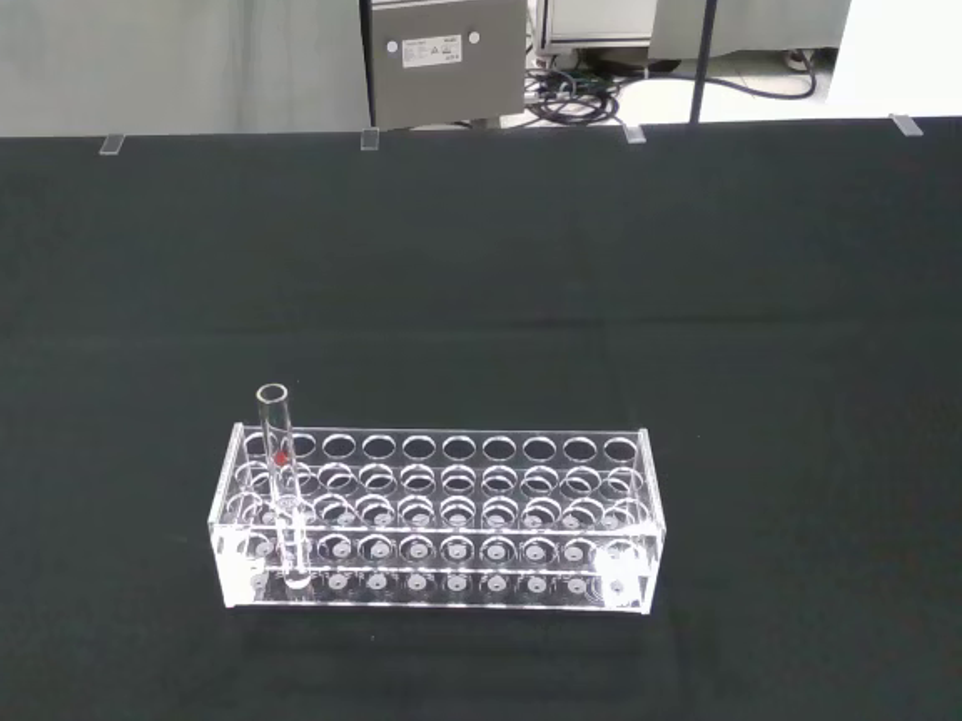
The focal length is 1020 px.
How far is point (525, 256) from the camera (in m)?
0.879
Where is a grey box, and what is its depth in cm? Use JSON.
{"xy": [445, 40], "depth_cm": 196.9}
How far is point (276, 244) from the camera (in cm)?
89.6
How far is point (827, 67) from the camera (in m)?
2.679
